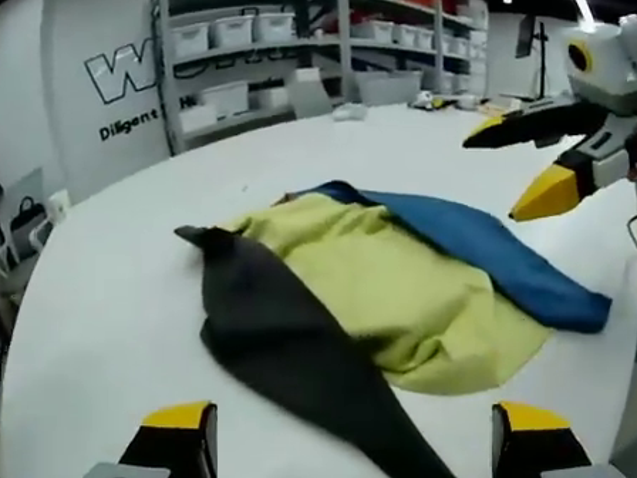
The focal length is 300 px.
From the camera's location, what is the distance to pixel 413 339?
18.1 centimetres

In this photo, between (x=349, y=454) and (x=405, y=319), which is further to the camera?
(x=405, y=319)

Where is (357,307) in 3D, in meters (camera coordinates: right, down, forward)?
(0.028, 0.049, 0.212)

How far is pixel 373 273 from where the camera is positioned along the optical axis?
0.26 m

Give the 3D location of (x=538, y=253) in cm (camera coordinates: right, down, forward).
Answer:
(22.8, 1.0, 25.5)

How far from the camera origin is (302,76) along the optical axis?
7.522 ft

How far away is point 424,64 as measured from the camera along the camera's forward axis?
3.42 m

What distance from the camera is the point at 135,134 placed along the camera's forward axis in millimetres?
2081

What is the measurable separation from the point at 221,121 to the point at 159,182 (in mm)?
1511

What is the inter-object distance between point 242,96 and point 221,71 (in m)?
0.45

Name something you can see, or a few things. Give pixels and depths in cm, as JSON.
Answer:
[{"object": "bench", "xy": [113, 317], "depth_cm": 27.0}, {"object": "garment", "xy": [370, 295], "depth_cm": 22.9}]

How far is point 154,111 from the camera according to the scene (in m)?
2.12

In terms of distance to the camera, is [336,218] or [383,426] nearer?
[383,426]

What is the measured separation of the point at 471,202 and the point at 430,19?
3927mm

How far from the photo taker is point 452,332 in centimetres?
18.3

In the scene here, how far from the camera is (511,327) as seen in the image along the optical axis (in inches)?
7.75

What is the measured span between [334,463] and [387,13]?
3.98 m

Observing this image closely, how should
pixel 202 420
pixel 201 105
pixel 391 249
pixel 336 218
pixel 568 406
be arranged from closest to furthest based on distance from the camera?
pixel 202 420 < pixel 568 406 < pixel 391 249 < pixel 336 218 < pixel 201 105
